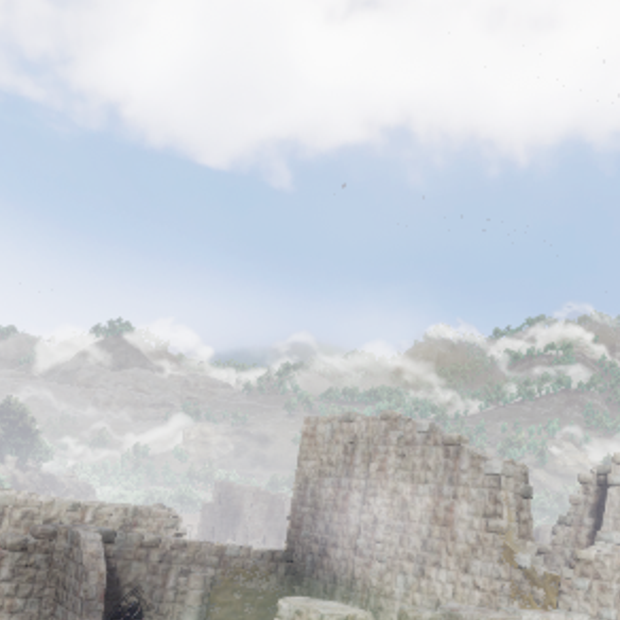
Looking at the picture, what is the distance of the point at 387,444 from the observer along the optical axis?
25.5m

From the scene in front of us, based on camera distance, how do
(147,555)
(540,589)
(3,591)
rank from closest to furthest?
(540,589) < (3,591) < (147,555)

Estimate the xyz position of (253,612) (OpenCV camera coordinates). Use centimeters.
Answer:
(-224, 1254, 2626)

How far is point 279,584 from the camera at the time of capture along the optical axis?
2719 cm

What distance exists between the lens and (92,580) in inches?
809

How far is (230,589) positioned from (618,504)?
16124 mm

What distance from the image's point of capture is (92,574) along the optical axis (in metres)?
20.6

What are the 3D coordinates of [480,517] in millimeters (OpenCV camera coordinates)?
(5720, 7098, 21320)

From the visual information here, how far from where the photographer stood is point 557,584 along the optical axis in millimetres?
18233

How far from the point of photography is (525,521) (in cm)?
2192

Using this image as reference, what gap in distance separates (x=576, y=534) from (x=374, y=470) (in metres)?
10.3

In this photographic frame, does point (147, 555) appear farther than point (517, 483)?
Yes

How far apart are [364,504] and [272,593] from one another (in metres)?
5.55

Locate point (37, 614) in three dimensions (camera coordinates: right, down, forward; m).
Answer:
(-8.84, 10.22, 21.84)

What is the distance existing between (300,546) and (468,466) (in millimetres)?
9334

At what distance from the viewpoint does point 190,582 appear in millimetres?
24651

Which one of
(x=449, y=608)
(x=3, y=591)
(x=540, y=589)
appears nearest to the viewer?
(x=449, y=608)

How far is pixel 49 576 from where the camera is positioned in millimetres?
22085

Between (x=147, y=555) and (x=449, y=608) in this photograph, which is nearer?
(x=449, y=608)

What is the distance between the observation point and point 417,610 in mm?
13168

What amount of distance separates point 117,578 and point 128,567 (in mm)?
495

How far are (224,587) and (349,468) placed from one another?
6.82 metres
